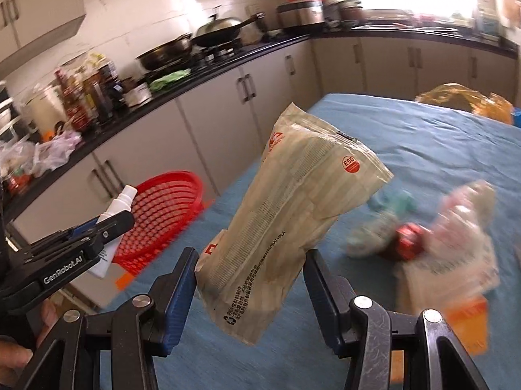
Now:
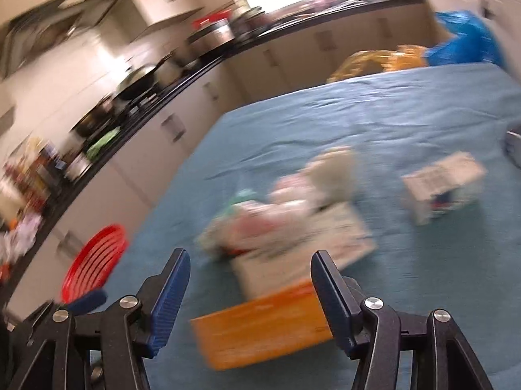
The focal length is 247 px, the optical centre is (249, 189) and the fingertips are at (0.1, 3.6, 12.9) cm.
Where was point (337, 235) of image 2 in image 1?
[482, 263]
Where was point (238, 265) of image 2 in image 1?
[407, 271]
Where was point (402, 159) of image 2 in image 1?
[512, 211]
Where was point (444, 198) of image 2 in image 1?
out of view
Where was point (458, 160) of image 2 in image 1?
out of view
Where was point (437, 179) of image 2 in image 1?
out of view
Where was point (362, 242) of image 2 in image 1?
[494, 275]
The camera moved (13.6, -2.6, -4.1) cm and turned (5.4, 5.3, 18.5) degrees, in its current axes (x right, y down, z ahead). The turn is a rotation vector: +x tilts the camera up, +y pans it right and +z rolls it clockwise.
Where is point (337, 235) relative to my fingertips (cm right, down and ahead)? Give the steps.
Same point in image 1: (482, 263)
Lens distortion: too large to triangulate
Estimated depth ≈ 19.6 cm
Right of the camera ≈ 7.4 cm
Down from the camera ≈ 3.9 cm
Offset = (right, down, depth) - fingertips = (7.4, 3.9, 19.6) - (0.1, 3.6, 12.9) = (7.3, 0.3, 6.7) cm
Would the fingertips close on that exact spot? no
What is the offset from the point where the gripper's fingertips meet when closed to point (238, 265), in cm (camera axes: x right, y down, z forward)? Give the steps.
Same point in image 1: (407, 271)
Lens distortion: too large to triangulate
Estimated depth ≈ 20.5 cm
Right of the camera ≈ -0.9 cm
Down from the camera ≈ 6.6 cm
Offset = (right, down, depth) - fingertips = (-0.9, 6.6, 20.5) - (0.1, 3.6, 12.9) = (-1.0, 3.0, 7.6) cm
Would the fingertips close on that exact spot? no
